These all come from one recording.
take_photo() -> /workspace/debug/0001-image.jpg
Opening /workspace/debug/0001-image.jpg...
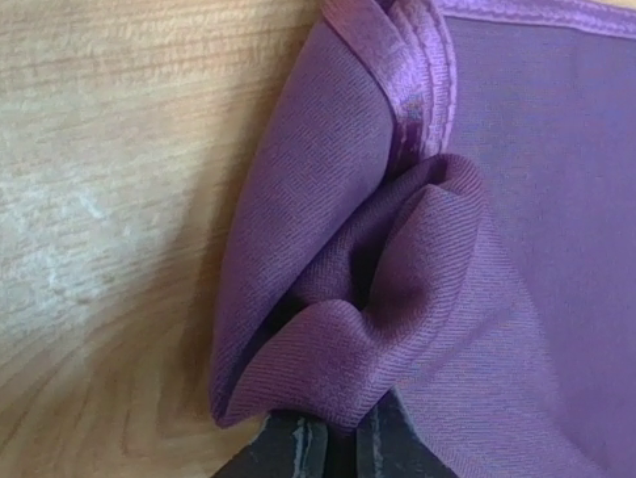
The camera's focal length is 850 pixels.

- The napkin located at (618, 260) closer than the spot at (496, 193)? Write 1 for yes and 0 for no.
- 0
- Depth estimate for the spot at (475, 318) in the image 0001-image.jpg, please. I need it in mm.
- 184mm
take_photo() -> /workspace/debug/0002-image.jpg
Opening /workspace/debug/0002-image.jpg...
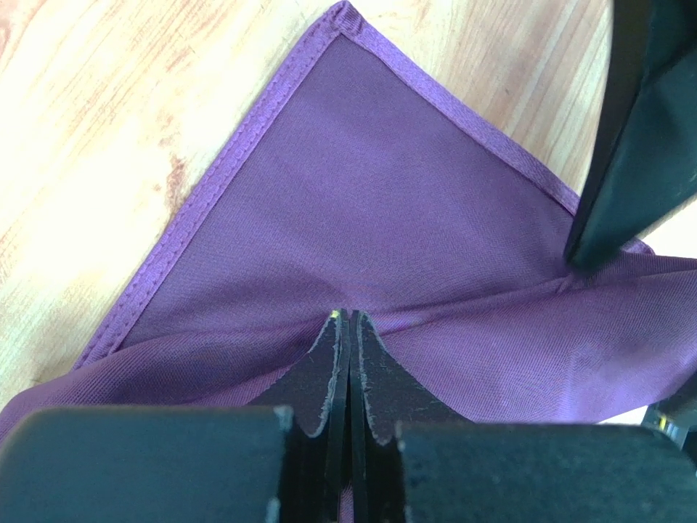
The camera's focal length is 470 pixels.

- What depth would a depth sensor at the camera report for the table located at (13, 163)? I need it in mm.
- 129mm
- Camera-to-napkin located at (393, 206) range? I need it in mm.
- 163mm
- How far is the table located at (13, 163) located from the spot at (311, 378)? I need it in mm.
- 105mm
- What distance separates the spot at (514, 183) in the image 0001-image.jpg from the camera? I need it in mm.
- 192mm
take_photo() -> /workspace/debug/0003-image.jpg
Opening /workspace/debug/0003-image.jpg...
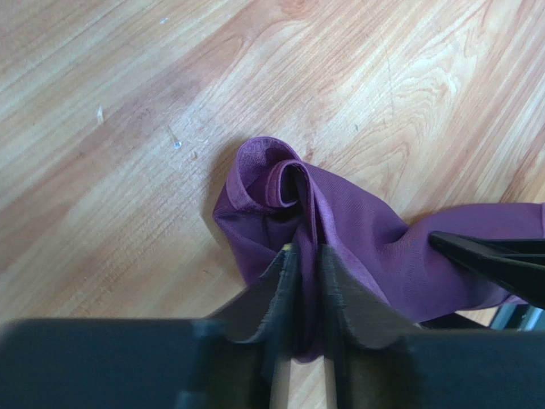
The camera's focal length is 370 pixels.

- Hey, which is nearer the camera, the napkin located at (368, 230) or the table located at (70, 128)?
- The table
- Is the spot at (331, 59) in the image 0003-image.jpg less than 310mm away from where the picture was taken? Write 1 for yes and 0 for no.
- 1
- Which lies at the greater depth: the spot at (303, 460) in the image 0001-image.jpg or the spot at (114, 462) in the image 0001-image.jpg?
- The spot at (114, 462) in the image 0001-image.jpg
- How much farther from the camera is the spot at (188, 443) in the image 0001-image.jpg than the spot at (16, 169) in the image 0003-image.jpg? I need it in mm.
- 24mm
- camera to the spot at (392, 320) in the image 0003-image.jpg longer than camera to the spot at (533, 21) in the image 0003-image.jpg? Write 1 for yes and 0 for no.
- 0
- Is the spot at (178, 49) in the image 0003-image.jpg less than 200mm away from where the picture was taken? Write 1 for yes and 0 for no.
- 1
